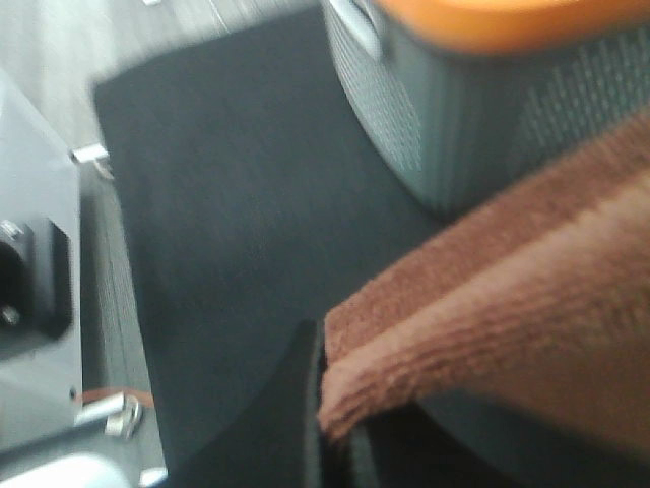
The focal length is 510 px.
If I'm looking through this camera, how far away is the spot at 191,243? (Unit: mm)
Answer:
That's 406 mm.
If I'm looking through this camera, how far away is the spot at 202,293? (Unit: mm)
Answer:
That's 378 mm.
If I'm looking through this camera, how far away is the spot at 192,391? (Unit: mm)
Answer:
That's 340 mm.
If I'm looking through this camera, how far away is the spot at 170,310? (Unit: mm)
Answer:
That's 378 mm.
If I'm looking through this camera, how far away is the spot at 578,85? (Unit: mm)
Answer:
That's 263 mm.
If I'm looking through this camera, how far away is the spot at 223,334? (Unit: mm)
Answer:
That's 360 mm.
